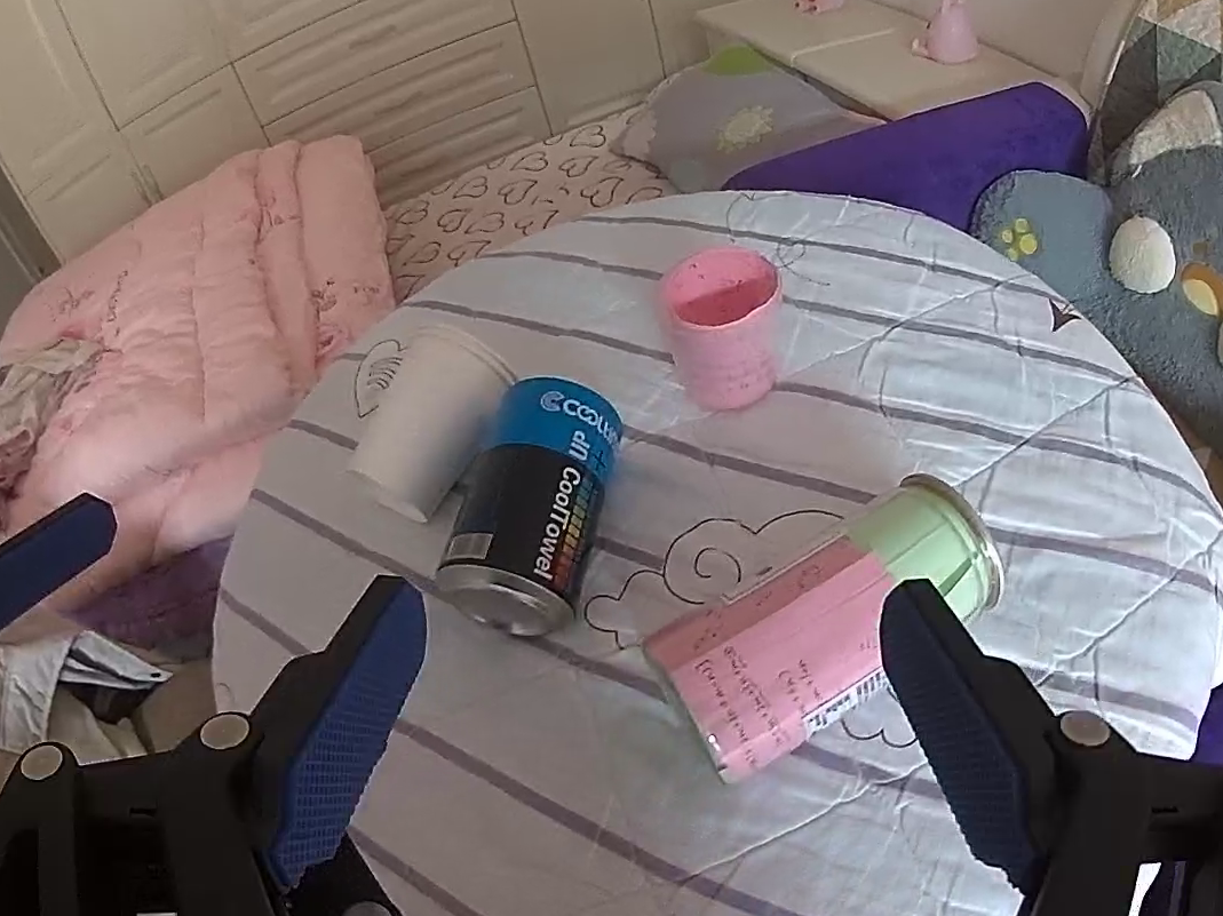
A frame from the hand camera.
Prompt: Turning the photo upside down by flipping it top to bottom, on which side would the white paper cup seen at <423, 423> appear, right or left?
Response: left

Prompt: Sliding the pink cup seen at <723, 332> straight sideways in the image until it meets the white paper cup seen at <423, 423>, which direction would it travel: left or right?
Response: left

